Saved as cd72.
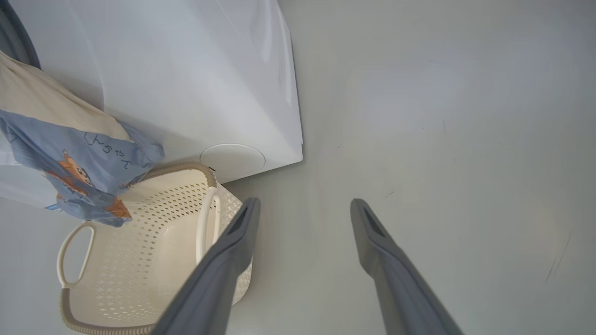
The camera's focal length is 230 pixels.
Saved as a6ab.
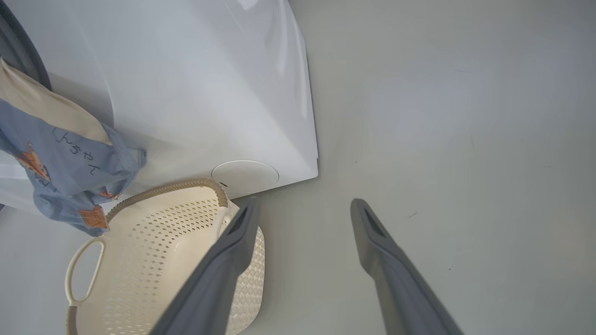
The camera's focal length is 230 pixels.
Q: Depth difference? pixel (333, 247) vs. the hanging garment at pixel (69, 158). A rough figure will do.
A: Roughly 130 millimeters.
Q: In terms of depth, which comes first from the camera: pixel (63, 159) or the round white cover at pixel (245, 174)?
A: Pixel (63, 159).
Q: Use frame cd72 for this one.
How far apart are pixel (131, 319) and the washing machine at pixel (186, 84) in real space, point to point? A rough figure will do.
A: Roughly 390 millimeters.
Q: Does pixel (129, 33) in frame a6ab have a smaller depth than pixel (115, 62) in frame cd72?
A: Yes.
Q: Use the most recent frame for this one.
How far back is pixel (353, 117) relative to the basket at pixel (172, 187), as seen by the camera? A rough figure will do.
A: Roughly 92 millimeters.
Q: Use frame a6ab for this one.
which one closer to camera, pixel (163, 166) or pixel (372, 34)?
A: Pixel (163, 166).
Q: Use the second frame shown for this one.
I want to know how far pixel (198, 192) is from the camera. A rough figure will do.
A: Roughly 359 millimeters.
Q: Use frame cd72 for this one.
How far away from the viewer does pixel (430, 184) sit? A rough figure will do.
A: Roughly 341 millimeters.
